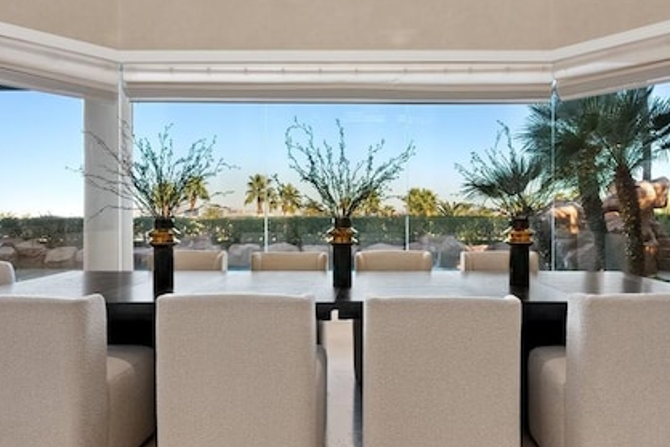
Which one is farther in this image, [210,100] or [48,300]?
[210,100]

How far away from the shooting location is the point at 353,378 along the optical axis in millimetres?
4130

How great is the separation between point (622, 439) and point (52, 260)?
517cm

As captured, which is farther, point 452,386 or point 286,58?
point 286,58

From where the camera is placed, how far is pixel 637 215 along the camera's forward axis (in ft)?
18.2

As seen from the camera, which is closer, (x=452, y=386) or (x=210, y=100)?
(x=452, y=386)

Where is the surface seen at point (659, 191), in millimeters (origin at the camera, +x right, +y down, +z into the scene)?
(2809, -277, 5386)

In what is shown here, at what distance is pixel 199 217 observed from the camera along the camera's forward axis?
21.0 ft

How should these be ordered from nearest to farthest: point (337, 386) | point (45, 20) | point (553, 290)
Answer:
point (553, 290), point (337, 386), point (45, 20)

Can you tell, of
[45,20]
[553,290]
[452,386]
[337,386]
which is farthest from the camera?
[45,20]

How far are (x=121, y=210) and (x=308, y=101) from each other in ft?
7.01

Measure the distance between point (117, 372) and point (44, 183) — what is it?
12.5 feet

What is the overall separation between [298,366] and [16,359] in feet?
3.18

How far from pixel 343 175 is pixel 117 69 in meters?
2.39

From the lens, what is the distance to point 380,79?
6064 mm

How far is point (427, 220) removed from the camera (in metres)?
6.39

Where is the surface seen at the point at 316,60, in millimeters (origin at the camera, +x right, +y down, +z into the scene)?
(-174, -1562, 6001)

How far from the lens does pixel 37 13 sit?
549 centimetres

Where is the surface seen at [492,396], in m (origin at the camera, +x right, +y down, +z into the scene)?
(0.53, 0.59, 2.12)

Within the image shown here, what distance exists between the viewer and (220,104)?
6.24m

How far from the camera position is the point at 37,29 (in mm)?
5494

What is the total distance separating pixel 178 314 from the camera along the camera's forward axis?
7.00 feet

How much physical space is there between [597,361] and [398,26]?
14.9 ft
